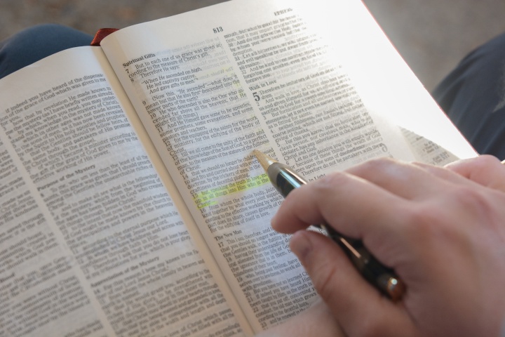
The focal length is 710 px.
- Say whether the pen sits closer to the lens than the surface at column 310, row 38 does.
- yes
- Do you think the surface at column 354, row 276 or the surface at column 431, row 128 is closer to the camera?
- the surface at column 354, row 276
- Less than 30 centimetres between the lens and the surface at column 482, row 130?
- no
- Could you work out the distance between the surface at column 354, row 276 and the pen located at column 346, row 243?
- 2.3 centimetres
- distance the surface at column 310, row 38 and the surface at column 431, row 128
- 12.1 centimetres
